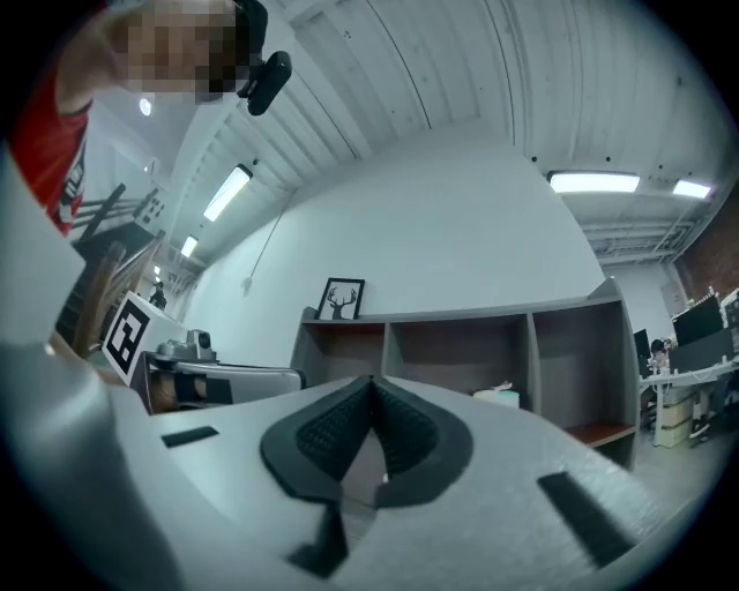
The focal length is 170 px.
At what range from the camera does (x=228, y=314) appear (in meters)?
1.28

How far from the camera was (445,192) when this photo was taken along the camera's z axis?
28.26 inches

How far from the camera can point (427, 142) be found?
3.299 ft

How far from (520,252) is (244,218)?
10.451ft

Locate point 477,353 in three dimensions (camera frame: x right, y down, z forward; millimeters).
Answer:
(280, 162, 401)

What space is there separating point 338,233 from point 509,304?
859mm

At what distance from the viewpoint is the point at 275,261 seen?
1191mm

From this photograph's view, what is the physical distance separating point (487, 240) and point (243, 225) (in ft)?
10.58

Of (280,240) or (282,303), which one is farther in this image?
(280,240)

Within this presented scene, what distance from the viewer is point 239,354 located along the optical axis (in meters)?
0.93

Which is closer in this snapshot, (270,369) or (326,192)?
(270,369)

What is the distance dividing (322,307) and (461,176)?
2.947 feet

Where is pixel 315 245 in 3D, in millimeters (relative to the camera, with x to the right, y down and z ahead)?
(-329, -281, 1003)

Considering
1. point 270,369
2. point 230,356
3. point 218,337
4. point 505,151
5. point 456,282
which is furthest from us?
point 218,337

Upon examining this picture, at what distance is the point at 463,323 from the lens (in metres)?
0.37

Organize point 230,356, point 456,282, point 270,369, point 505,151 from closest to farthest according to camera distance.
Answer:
1. point 270,369
2. point 456,282
3. point 505,151
4. point 230,356

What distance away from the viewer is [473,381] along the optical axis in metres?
0.38

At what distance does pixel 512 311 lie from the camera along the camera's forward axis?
29.8 centimetres

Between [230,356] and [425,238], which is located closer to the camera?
[425,238]

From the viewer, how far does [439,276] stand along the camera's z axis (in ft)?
1.85

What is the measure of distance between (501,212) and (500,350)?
51.3cm

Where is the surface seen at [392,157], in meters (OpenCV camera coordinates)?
(0.160, -0.999, 1.103)

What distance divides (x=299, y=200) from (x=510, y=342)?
1906mm
